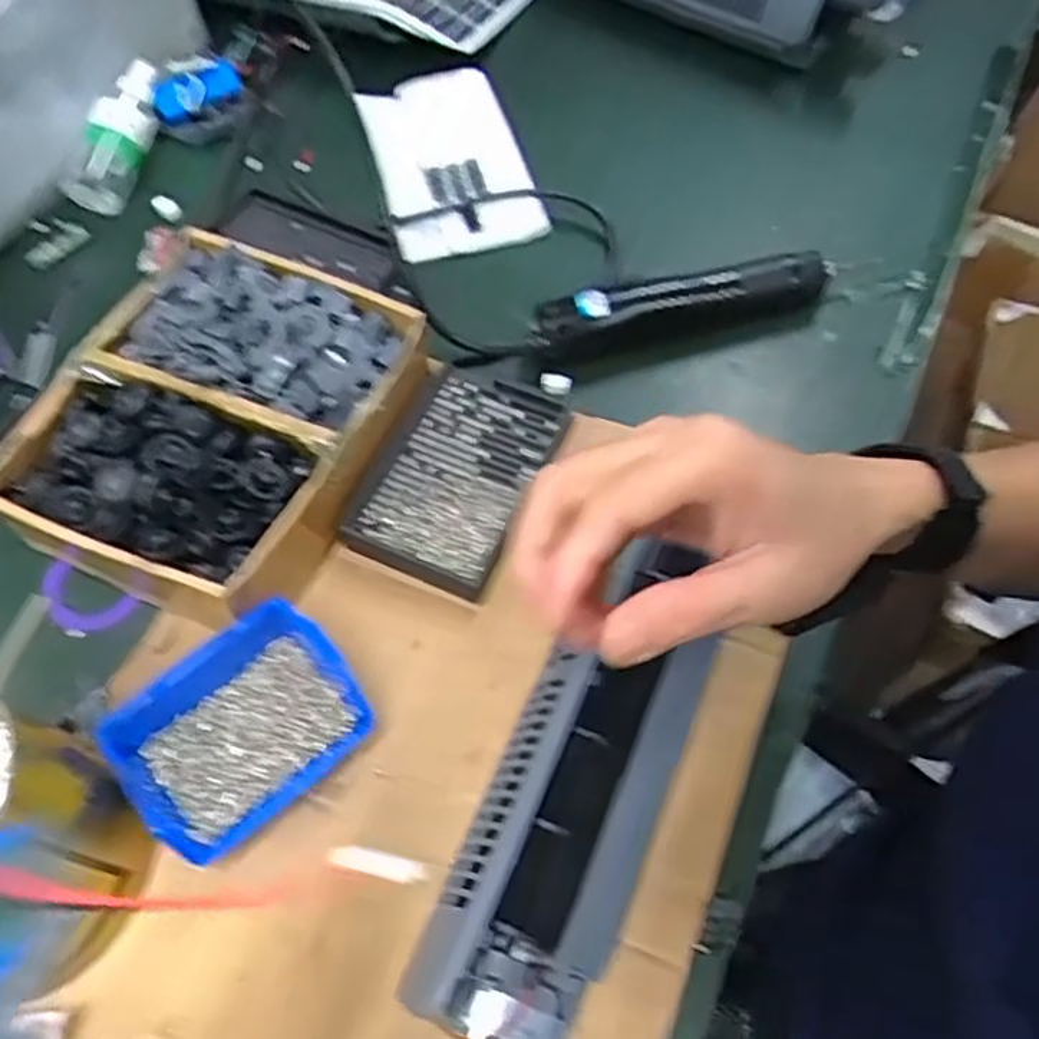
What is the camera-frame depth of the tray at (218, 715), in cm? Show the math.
Opposite edges: (136, 811), (344, 655)
Physical span across the view: about 13.1 cm
Span in pixels = sqrt((344 - 136)^2 + (811 - 655)^2) = 260 px
Focal length: about 870 px
Distance = focal length * physical span / span in pixels = 870 * 13.1 / 260 = 43.8 cm
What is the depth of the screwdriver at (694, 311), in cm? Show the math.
Opposite edges: (529, 335), (830, 271)
Physical span across the view: about 20.5 cm
Span in pixels = sqrt((830 - 529)^2 + (335 - 271)^2) = 308 px
Distance = focal length * physical span / span in pixels = 870 * 20.5 / 308 = 57.9 cm
